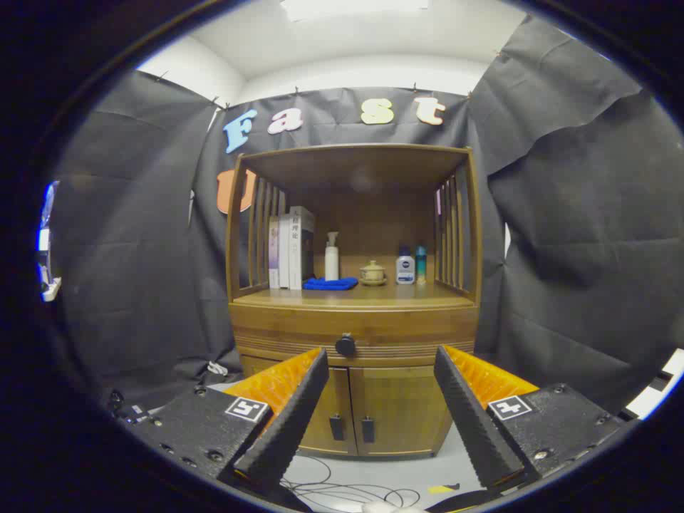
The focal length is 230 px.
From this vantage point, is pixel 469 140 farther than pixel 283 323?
Yes

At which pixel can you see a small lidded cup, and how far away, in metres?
(372, 273), 0.646 metres

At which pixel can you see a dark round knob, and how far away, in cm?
(345,345), 35.0 cm

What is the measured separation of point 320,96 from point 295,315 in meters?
1.193

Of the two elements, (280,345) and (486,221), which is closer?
(280,345)

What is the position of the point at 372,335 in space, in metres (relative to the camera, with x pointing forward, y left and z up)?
(0.363, -0.048, -0.152)

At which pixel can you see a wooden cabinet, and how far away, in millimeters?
(355, 313), 367 millimeters

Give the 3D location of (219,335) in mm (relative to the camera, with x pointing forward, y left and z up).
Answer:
(987, 648, -446)

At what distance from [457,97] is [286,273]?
1.252 meters

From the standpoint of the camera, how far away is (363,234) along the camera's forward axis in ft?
2.340

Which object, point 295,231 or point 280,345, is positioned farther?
point 295,231

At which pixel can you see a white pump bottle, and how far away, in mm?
(332, 256), 665 mm

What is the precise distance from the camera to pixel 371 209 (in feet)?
2.335

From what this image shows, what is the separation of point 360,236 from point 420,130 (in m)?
0.655

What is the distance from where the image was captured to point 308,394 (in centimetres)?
10.0

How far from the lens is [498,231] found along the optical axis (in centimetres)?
76.0

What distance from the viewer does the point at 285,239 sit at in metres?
0.597

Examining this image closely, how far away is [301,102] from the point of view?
92.6 cm

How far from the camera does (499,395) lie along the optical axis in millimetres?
65

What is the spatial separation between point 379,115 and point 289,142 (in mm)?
437

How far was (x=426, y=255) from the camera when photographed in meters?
0.683
